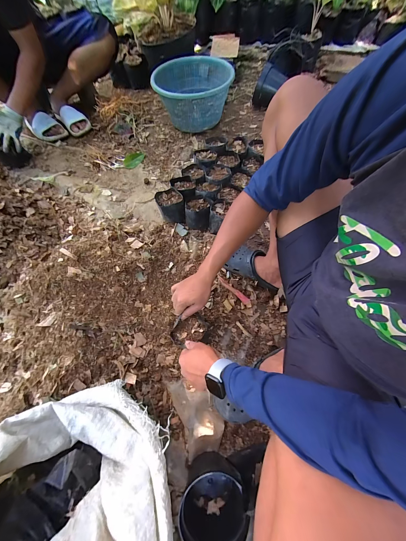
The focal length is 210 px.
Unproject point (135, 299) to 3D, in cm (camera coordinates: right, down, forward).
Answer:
(-21.5, 9.2, 65.4)

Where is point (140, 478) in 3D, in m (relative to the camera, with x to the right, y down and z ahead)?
(-0.105, 0.353, 0.350)

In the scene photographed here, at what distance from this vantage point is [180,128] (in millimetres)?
1080

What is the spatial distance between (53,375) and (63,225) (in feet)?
1.826

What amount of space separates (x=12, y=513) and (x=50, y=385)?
0.226m

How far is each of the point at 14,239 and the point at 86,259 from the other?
1.121ft

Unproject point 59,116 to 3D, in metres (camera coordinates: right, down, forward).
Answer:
(-0.763, -0.820, 1.101)

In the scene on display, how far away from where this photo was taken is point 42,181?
92.1 cm

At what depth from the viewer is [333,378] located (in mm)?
350

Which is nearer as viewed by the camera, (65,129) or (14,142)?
(14,142)

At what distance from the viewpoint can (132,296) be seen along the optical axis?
0.654 m

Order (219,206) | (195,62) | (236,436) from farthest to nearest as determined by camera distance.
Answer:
1. (195,62)
2. (219,206)
3. (236,436)

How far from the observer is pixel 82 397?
1.560 feet

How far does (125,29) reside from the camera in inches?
43.02

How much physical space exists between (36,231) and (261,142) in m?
0.968

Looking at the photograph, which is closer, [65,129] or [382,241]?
[382,241]

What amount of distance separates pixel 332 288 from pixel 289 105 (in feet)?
1.334

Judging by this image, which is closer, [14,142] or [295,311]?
[295,311]

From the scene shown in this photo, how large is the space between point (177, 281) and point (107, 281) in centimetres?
21.8

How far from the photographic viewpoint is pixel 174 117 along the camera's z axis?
1045 mm

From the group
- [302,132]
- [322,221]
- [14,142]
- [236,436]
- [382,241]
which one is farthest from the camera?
[14,142]

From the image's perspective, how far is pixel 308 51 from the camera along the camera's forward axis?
111.8 cm

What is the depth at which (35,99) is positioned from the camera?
1.011m
